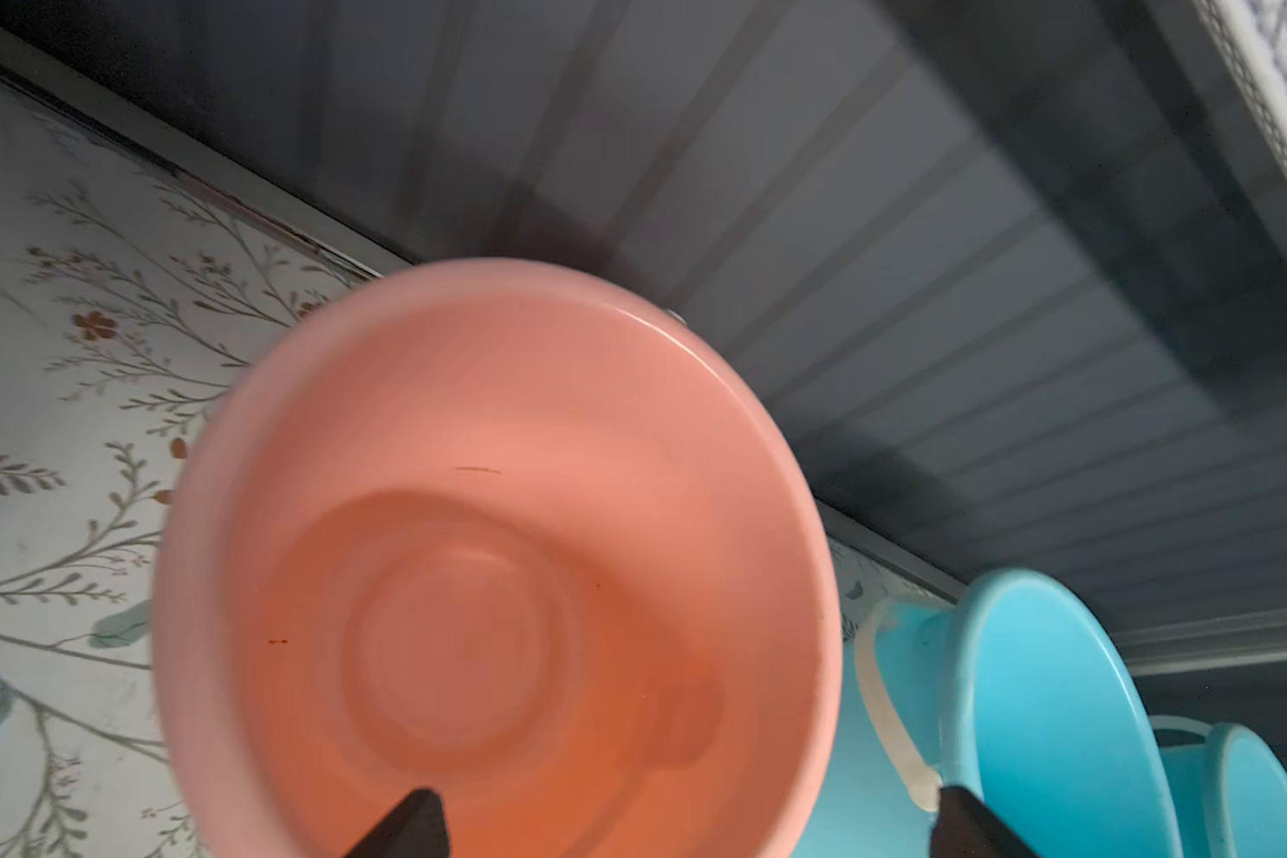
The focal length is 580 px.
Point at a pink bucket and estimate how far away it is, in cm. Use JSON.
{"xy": [482, 400], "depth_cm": 25.8}
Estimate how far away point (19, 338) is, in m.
0.261
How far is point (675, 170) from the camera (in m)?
0.312
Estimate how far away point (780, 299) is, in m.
0.370
